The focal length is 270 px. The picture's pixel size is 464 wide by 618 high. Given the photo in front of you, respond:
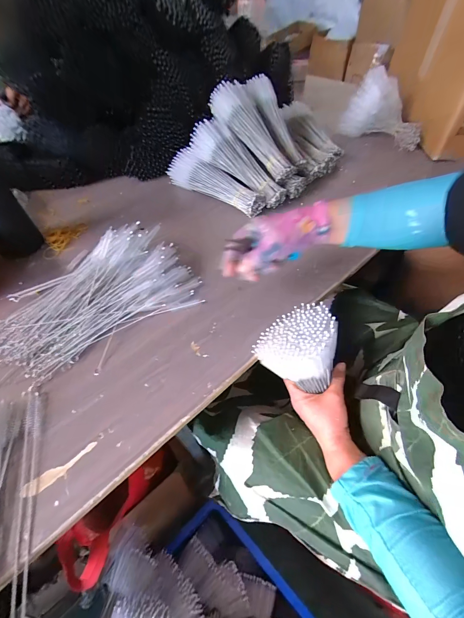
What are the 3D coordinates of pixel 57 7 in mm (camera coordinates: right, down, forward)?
(-364, -629, 570)

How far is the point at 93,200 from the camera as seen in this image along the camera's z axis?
65.6 centimetres

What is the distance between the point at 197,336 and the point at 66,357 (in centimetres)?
18.3

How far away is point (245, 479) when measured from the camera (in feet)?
1.280

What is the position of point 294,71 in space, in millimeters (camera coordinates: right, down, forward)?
(255, -968, 1118)

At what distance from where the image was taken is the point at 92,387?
36.5 cm

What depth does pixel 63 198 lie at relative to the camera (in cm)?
66.1

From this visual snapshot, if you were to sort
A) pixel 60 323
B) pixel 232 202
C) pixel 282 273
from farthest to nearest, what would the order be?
pixel 232 202, pixel 282 273, pixel 60 323

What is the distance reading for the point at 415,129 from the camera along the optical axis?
676 millimetres

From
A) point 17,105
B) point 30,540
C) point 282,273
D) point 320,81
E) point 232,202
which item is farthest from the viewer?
point 320,81

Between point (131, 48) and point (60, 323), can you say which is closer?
point (60, 323)

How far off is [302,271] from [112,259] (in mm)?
323

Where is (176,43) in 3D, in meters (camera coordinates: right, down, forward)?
(-0.140, -0.674, 0.694)

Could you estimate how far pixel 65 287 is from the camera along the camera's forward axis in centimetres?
45.1

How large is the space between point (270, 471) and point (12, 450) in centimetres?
31.9

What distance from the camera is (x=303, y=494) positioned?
356 millimetres

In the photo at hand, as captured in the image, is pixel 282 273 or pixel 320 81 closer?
pixel 282 273

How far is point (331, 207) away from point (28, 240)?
0.546m

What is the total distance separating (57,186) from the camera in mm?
688

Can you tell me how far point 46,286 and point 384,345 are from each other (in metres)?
0.581

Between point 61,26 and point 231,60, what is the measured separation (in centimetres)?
49.9

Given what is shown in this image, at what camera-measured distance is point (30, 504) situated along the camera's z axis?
0.949 feet

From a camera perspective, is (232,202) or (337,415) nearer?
(337,415)
